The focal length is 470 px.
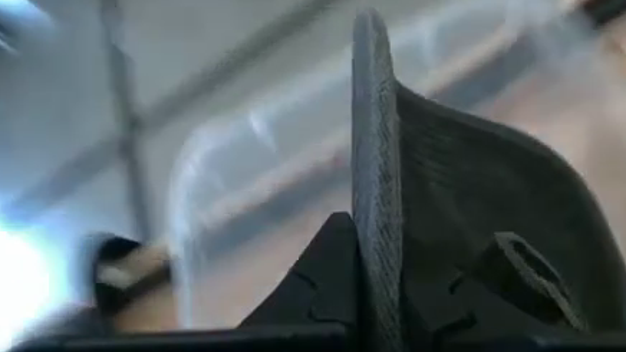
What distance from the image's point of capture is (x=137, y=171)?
6.022ft

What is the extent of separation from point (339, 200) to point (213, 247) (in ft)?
0.401

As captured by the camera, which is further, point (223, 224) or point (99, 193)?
point (99, 193)

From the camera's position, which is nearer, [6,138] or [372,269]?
[372,269]

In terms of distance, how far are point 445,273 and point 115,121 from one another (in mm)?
2142

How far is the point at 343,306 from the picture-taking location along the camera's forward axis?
0.214 ft

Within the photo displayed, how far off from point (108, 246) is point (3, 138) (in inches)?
91.04

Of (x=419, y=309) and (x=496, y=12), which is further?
(x=496, y=12)

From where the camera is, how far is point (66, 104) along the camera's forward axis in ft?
7.311

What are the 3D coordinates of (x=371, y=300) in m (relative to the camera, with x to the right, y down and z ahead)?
(0.010, 0.021, 0.077)

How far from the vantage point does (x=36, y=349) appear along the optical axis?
3.6 centimetres

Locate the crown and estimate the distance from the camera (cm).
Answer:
(493,209), 13.5 cm

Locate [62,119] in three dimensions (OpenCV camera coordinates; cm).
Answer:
(-117.2, -26.4, 218.7)

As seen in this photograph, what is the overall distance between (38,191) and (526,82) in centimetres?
218.1

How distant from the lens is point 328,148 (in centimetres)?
41.2

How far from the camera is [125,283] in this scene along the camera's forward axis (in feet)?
1.438

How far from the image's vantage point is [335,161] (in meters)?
0.402

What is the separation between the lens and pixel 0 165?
88.85 inches
